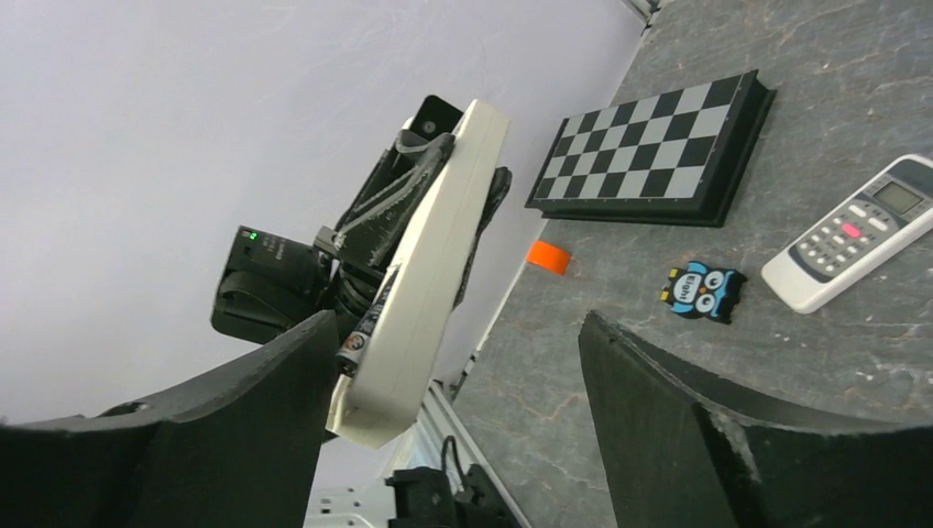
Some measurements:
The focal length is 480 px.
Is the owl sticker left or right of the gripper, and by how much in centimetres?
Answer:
right: 22.2
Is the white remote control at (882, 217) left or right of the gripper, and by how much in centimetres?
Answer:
right: 30.6
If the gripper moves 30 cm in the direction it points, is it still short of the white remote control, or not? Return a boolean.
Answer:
False
